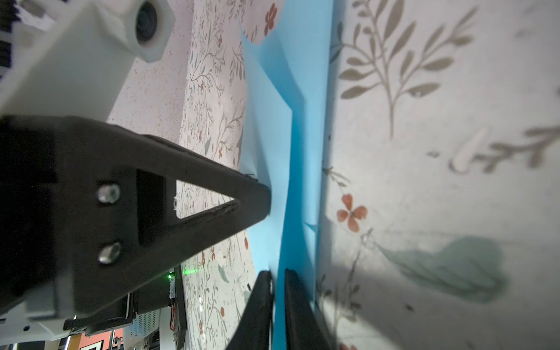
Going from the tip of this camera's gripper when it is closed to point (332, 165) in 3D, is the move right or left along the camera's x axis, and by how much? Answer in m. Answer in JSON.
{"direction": "right", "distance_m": 0.024}

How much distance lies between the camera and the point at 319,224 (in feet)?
0.281

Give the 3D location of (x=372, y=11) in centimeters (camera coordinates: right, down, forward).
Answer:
(3.3, -5.3, 6.9)

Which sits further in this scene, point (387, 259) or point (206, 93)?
point (206, 93)

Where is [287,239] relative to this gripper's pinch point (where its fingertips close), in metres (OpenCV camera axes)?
(0.006, -0.018, 0.005)

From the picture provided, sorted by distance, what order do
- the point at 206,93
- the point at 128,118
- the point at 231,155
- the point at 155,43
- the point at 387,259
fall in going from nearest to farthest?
the point at 387,259
the point at 155,43
the point at 231,155
the point at 206,93
the point at 128,118

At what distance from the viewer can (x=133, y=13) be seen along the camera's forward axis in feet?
0.283

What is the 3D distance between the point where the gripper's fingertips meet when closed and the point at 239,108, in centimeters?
13.0

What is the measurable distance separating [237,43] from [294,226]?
16.9 cm

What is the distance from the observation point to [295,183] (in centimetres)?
9.8

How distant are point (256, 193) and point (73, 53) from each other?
3.79 inches

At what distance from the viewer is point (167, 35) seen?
0.113m

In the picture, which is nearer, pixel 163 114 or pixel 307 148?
pixel 307 148

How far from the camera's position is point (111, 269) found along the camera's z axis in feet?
0.232

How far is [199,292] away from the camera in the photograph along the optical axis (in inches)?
9.99

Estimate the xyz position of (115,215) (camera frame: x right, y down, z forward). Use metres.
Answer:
(-0.062, 0.016, 0.074)

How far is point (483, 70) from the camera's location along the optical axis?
0.149 ft

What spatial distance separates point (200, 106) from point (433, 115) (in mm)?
312

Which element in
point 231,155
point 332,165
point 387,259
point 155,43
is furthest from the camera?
point 231,155

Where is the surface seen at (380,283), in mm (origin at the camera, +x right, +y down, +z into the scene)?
(33, 34, 63)

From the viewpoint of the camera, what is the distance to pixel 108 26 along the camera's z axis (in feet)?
0.289

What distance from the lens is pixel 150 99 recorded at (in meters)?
0.504

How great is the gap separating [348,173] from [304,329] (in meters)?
0.051

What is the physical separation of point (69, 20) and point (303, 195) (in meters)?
0.117

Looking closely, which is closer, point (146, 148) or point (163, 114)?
point (146, 148)

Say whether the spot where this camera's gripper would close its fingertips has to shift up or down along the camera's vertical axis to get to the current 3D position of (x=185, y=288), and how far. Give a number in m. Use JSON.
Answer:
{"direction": "down", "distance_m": 0.143}

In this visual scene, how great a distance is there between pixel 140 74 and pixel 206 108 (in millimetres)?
337
